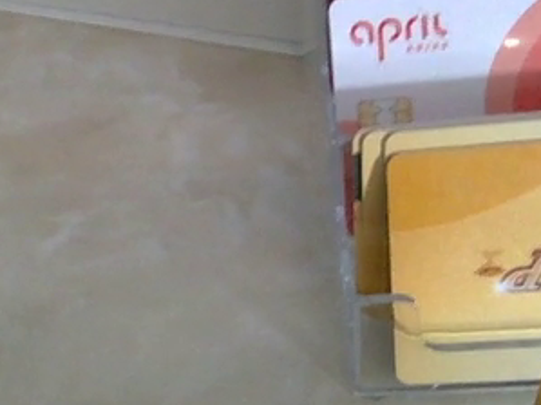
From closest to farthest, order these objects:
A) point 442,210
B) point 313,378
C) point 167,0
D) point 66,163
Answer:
1. point 442,210
2. point 313,378
3. point 66,163
4. point 167,0

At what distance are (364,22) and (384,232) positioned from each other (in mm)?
45

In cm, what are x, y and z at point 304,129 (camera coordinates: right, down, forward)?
(1.0, -2.3, 22.7)

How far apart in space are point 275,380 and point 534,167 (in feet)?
0.244

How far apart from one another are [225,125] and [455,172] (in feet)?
0.322

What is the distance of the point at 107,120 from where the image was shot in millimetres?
236

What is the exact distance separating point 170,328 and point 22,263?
0.163 ft

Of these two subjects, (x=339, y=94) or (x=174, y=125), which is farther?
(x=174, y=125)

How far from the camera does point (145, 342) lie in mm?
181

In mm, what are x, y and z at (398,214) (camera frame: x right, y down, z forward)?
(26, 2, 152)

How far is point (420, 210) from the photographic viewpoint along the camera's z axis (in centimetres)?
15.2

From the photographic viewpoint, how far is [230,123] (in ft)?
0.758

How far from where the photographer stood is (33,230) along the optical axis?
0.207 m

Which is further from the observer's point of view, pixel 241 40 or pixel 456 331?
pixel 241 40

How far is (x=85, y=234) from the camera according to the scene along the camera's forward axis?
204 mm

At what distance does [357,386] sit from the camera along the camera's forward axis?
17.1 centimetres

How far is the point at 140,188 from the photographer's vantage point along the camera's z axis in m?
0.215

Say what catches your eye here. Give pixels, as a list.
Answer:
- clear rack (351,290)
